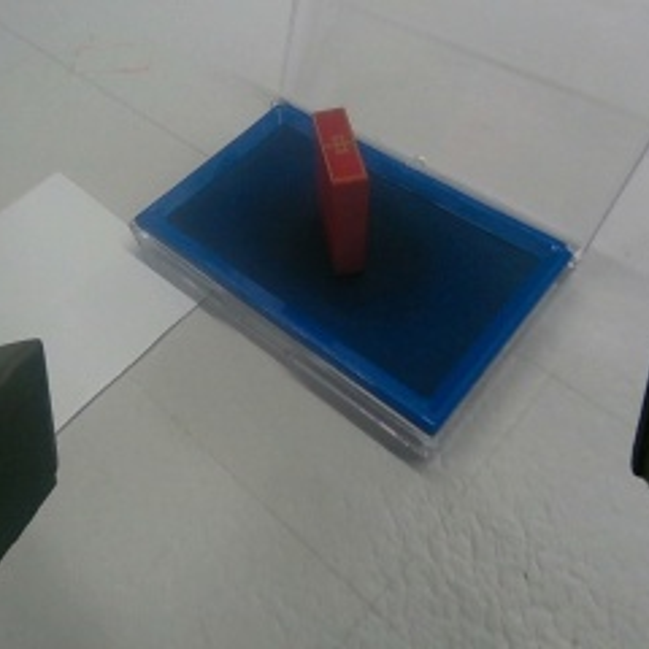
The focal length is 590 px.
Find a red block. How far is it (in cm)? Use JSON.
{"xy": [342, 177], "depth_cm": 16.2}
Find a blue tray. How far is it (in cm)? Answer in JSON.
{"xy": [409, 325], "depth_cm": 18.5}
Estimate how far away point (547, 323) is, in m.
0.200
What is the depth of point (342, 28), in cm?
30.0
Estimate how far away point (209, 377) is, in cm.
20.0
